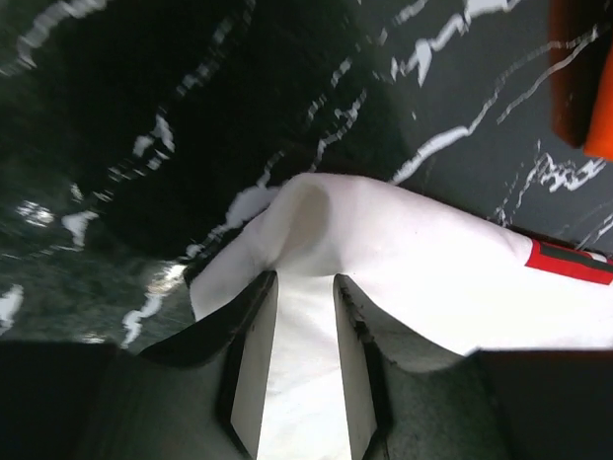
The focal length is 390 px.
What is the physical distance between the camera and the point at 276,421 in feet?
0.71

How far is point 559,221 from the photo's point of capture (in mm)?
235

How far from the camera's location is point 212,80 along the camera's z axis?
0.10m

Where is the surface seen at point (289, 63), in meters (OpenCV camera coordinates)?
(-0.005, -0.045, 0.105)

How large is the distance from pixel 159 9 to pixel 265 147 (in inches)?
1.76

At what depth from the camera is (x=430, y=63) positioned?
0.411 feet

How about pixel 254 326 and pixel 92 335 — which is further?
pixel 92 335

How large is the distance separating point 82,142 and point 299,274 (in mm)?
86

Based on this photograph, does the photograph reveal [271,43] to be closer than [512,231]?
Yes

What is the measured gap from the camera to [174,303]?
138 millimetres

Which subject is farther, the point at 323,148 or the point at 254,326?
the point at 323,148

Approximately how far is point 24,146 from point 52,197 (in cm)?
1.5

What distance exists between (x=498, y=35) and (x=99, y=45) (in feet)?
0.40

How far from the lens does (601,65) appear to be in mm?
163

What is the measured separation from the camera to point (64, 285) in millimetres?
115

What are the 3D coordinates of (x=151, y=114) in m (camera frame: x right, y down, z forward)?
(-0.039, -0.029, 0.097)

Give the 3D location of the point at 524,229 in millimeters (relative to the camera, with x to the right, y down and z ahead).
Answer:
(127, 0, 221)

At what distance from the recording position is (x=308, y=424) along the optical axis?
23.5cm

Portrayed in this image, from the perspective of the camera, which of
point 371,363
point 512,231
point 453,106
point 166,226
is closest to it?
point 371,363

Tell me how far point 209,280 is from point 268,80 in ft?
0.23

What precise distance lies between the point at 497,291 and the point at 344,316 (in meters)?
0.16

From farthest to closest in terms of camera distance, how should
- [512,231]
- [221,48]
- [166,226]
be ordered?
[512,231], [166,226], [221,48]

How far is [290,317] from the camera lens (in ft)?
0.54
